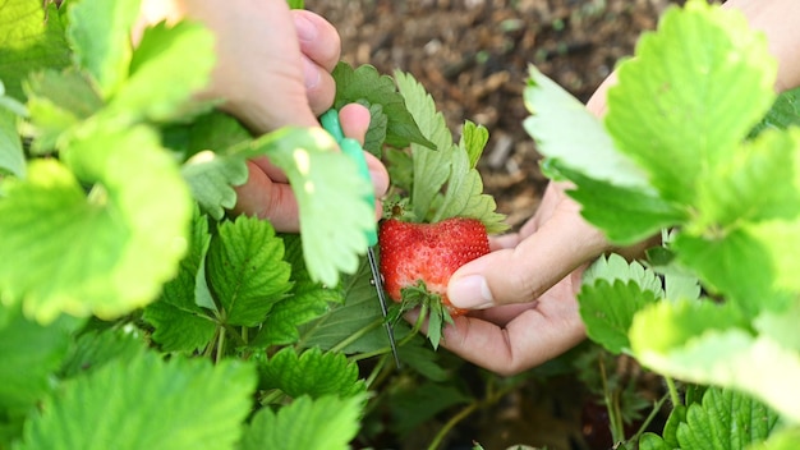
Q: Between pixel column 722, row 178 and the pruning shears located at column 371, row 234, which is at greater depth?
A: The pruning shears located at column 371, row 234.
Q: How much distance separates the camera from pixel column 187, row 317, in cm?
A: Around 61.1 centimeters.
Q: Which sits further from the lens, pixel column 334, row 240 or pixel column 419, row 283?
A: Pixel column 419, row 283.
